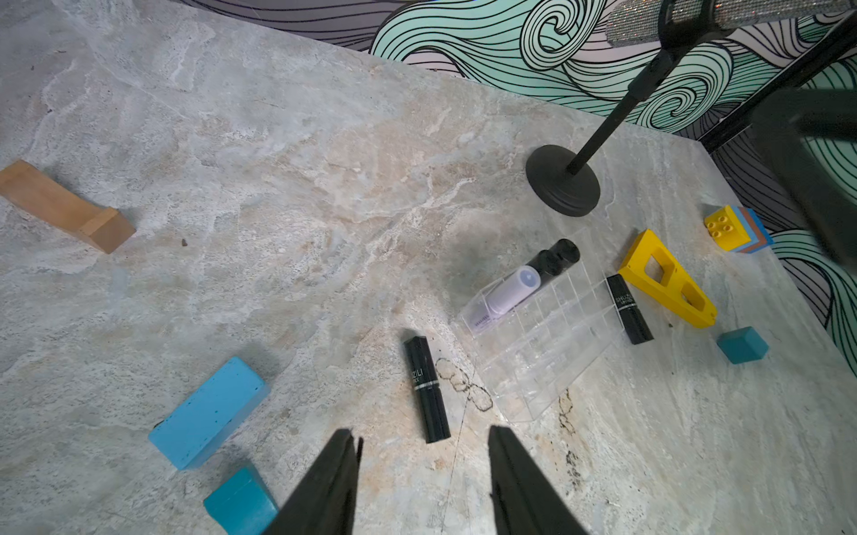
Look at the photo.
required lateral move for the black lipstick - Right
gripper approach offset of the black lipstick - 8.8 inches
